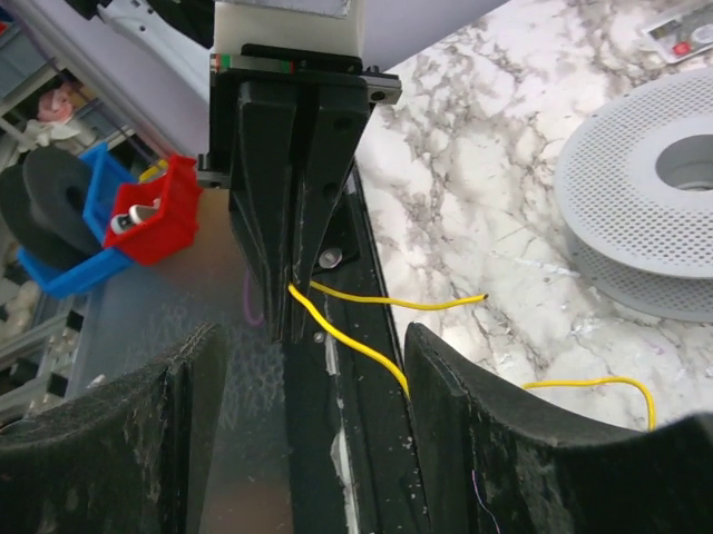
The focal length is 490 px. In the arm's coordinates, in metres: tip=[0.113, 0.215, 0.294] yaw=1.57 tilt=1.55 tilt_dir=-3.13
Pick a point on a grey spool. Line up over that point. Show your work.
Grey spool: at (677, 171)
Going straight down, the gripper lands at: (512, 512)
Offset right in the picture ≈ 0.190 m
Offset up in the picture ≈ 0.220 m
Picture right, in the arm's axes = (cos(yaw), sin(yaw)) = (cos(1.57), sin(1.57)) = (0.001, 1.000)
Picture up, in the arm's axes = (-sin(yaw), cos(yaw)) = (-1.000, 0.001)
Move = offset right * picture right + offset up * picture up = 0.190 * (0.001, 1.000) + 0.220 * (-1.000, 0.001) = (-0.220, 0.190) m
New position = tip + move = (0.113, 0.215) + (-0.220, 0.190) = (-0.107, 0.405) m
Length of the move = sqrt((-0.220)^2 + 0.190^2) = 0.291 m
Lined up already (within 0.02 m)? 0.291 >= 0.02, so no
